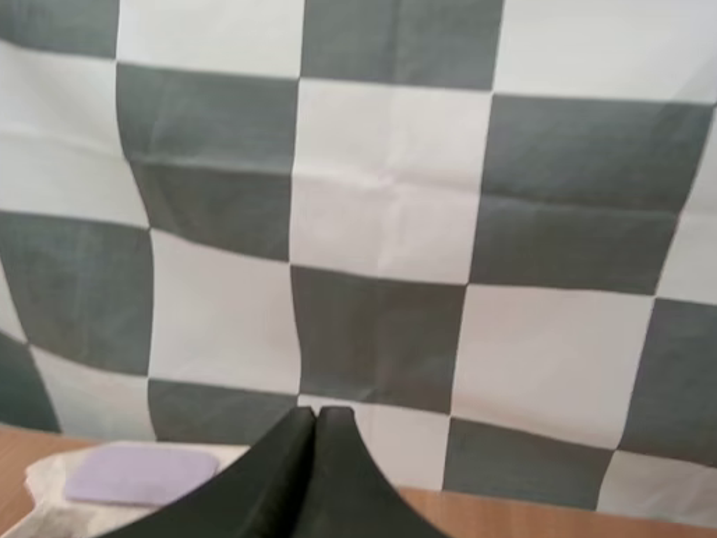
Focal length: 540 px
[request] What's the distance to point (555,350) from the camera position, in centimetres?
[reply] 47.1 centimetres
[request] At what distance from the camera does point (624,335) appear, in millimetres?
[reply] 453 millimetres
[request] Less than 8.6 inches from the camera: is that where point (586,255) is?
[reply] no
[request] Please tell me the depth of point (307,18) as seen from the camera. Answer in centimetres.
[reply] 42.2 centimetres
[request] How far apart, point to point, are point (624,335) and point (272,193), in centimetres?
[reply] 32.6 centimetres
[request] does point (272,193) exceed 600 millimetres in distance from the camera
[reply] no
